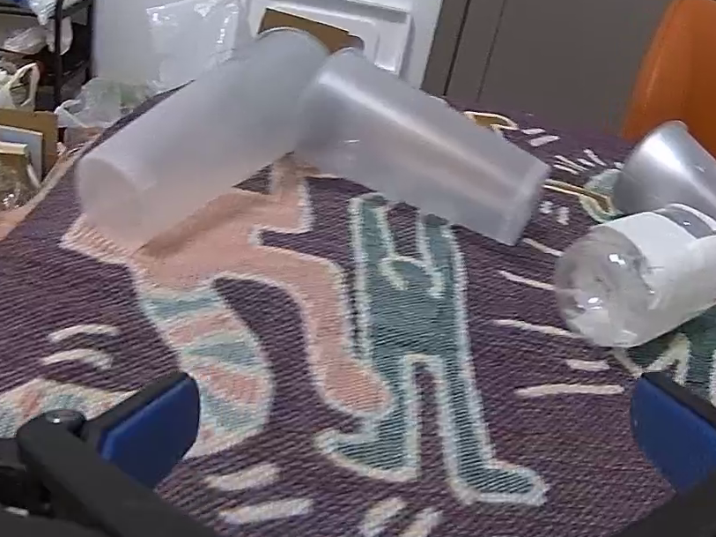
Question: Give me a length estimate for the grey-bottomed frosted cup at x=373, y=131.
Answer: 15.1 cm.

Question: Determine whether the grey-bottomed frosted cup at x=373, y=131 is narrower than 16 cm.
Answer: Yes.

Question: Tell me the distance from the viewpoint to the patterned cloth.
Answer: 27.8 cm.

